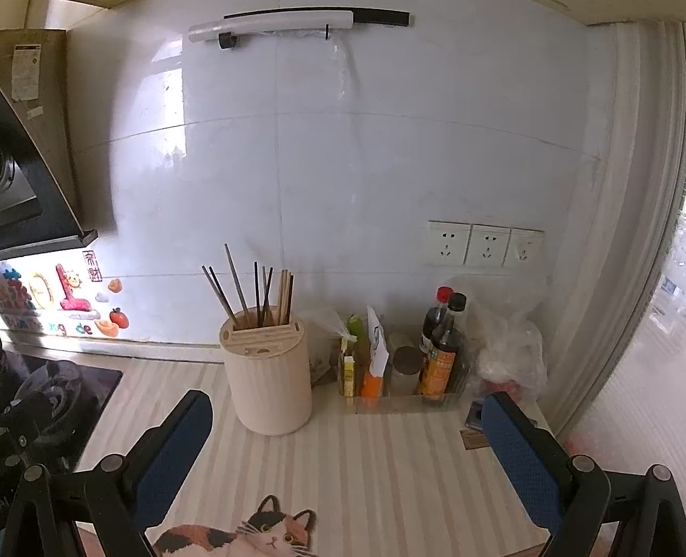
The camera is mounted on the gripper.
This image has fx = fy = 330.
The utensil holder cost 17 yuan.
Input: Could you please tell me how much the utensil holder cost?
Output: 17 yuan
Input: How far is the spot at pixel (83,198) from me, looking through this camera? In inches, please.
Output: 19.5
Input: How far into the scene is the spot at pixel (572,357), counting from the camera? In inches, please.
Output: 21.7
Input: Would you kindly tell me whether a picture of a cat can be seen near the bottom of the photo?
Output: Yes, it can
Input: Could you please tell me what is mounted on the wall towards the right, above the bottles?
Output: Electrical wall sockets
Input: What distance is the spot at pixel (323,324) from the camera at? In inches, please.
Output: 22.3
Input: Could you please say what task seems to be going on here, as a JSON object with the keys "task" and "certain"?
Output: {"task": "possibly picking up or tidying items on a kitchen counter", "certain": false}
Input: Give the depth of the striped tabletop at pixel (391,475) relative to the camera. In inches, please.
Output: 18.1
